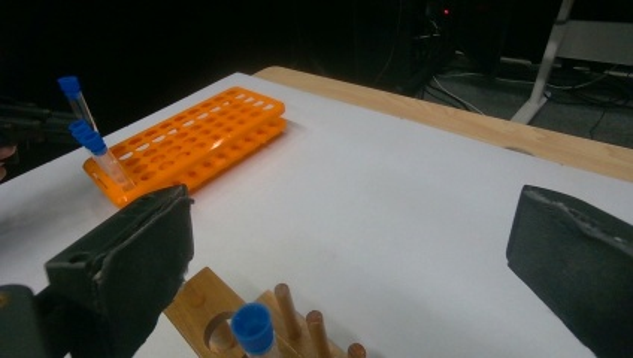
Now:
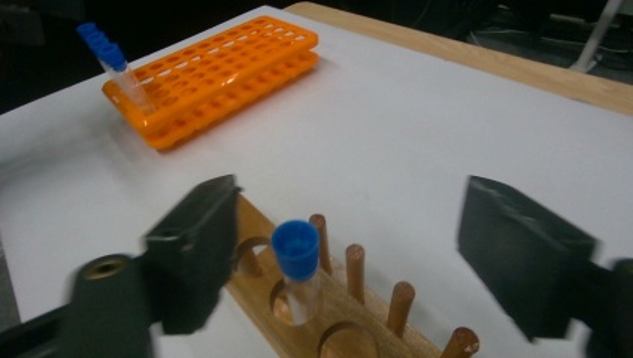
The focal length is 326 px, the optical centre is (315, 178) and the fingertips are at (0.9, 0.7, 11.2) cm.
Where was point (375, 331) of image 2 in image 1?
out of view
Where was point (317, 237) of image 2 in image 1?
[270, 316]
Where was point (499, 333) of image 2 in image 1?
out of view
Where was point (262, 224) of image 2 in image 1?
[230, 298]
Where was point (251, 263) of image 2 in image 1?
[225, 334]
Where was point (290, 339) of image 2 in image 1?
out of view
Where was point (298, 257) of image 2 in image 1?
[254, 336]
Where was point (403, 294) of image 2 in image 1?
[356, 355]
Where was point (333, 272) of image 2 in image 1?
[303, 333]
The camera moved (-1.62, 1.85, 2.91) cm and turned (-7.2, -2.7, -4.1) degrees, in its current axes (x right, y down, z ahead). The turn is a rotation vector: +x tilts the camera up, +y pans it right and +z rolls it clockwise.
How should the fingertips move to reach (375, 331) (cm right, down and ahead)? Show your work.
In image 1: out of view, so can't triangulate
Estimated depth ≈ 12.6 cm
Right of the camera = (x − centre x) × depth ÷ focal length = (375 − 315) × 12.6 ÷ 326 = 2.3 cm
Down from the camera = (y − centre y) × depth ÷ focal length = (331 − 178) × 12.6 ÷ 326 = 5.9 cm
From the fingertips = (right, down, depth) − fingertips = (2.3, 5.9, 12.6) − (0.9, 0.7, 11.2) = (1.4, 5.2, 1.4) cm
Would the fingertips close on that exact spot? no
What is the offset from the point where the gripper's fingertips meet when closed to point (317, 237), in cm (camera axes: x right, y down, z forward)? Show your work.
In image 1: (270, 316)
Lens distortion: small
Corrected for the turn = (270, 316) rotated by (7.2, 2.7, 4.1) degrees = (279, 266)
Parallax in x = 279 − 317 = -38 px
Pixels from centre = 279 − 315 = -36 px
Depth = (focal length × move right − pixels from centre × move ahead) ÷ parallax = (326 × (-1.62) − (-36) × 2.91) ÷ (-38) = (-528.12 − (-104.76)) ÷ (-38) = -423.36 ÷ (-38) = 11.1 cm
Right of the camera = (x − centre x) × depth ÷ focal length = (317 − 315) × 11.1 ÷ 326 = 0.1 cm
Down from the camera = (y − centre y) × depth ÷ focal length = (237 − 178) × 11.1 ÷ 326 = 2.0 cm
From the fingertips = (right, down, depth) − fingertips = (0.1, 2.0, 11.1) − (0.9, 0.7, 11.2) = (-0.8, 1.3, -0.1) cm
Would the fingertips close on that exact spot? maybe
